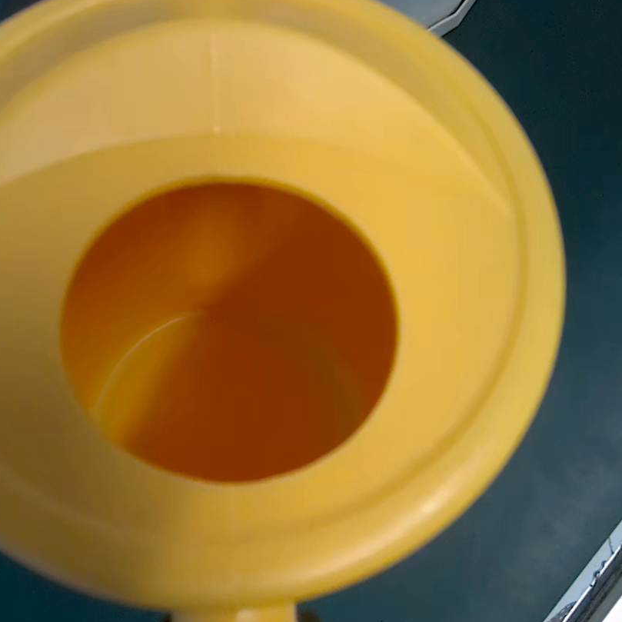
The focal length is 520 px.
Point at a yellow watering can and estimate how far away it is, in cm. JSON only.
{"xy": [236, 124], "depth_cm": 6.8}
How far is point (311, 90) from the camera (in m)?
0.07
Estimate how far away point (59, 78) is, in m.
0.07
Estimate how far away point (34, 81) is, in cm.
6.7
